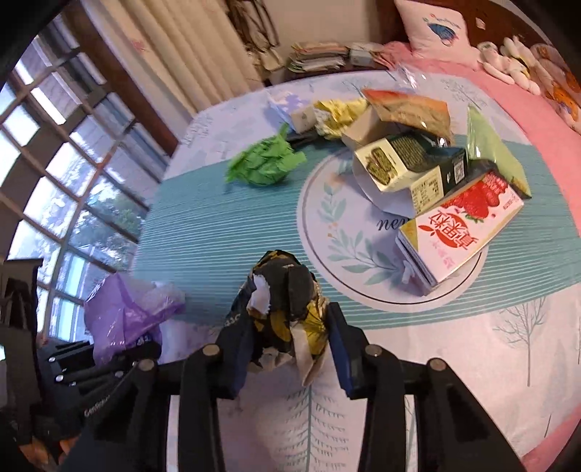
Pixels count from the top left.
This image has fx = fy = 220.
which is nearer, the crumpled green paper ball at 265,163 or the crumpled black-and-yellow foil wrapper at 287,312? The crumpled black-and-yellow foil wrapper.
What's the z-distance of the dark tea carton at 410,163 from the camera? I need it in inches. 7.3 in.
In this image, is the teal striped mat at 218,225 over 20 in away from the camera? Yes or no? No.
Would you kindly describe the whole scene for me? A table with a teal and white patterned cover holds several crumpled wrappers and some small cartons, one of them printed with strawberries. Black gripper parts reach in from the bottom, near a crumpled dark and gold item, and something purple and crumpled is on the left. Behind the table are a pink-covered surface with a pillow and soft toys, and a window with a lattice is on the left.
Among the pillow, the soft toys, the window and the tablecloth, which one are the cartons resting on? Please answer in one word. Tablecloth
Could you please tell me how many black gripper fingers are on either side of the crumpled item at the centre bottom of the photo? There are two black gripper fingers around it.
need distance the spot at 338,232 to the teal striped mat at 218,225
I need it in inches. 5.4 in.
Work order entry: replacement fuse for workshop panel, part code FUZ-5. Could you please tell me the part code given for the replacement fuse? FUZ-5
